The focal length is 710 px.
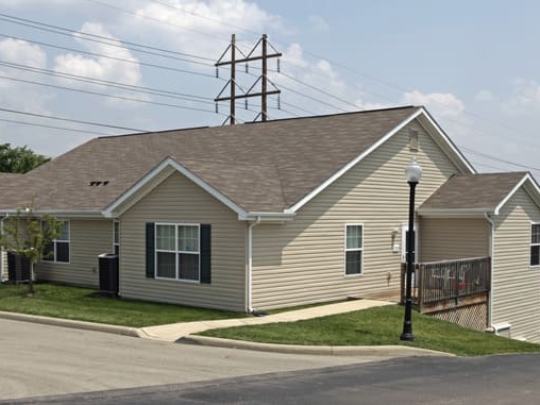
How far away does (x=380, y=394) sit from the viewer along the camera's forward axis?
33.1 ft

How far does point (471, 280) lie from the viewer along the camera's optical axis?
22.1 m

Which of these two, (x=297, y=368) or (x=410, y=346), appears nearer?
(x=297, y=368)

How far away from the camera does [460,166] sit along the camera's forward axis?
26.1m

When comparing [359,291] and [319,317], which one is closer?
[319,317]

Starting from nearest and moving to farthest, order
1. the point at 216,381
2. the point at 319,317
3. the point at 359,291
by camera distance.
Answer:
the point at 216,381
the point at 319,317
the point at 359,291

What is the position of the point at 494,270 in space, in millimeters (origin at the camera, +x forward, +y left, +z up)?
(23216, -7360, -2227)

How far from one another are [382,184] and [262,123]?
7.06 metres

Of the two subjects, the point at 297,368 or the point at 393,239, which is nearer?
the point at 297,368

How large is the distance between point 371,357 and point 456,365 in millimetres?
1640

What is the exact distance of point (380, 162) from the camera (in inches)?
888

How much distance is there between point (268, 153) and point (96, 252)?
22.3 ft

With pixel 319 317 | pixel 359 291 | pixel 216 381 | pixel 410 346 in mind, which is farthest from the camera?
pixel 359 291

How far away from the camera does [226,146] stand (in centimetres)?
2665

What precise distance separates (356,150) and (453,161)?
5.71 meters

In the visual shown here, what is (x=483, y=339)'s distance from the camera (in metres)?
17.5

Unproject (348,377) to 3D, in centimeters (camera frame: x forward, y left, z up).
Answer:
(1138, -126, -282)

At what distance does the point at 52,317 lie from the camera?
17.4 metres

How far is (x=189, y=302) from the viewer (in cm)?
1940

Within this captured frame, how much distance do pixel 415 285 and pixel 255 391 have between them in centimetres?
1343

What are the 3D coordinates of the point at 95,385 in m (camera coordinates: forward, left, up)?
(10.21, 2.54, -2.65)

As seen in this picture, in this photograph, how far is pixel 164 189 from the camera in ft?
65.0

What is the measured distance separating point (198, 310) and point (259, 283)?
183 centimetres
